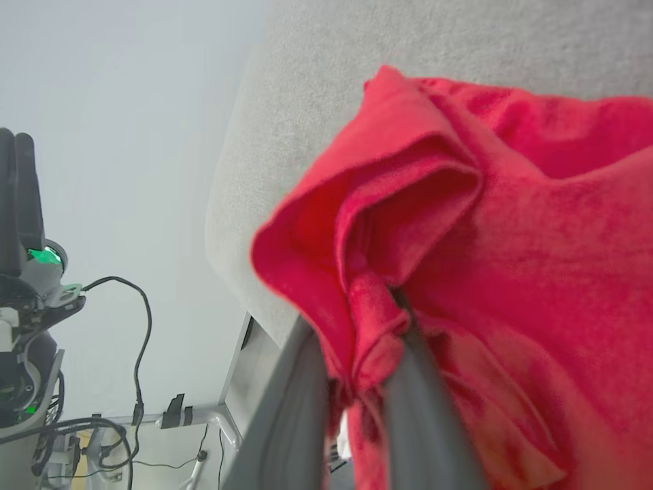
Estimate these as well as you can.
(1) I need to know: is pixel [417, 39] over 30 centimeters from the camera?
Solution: No
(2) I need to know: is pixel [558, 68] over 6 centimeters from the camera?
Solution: Yes
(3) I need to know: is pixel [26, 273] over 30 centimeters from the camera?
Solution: No
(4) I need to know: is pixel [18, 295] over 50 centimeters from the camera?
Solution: No
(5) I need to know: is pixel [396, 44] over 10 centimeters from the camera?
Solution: Yes
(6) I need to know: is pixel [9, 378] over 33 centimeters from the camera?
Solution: No
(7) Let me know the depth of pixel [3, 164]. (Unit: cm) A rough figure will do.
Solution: 20
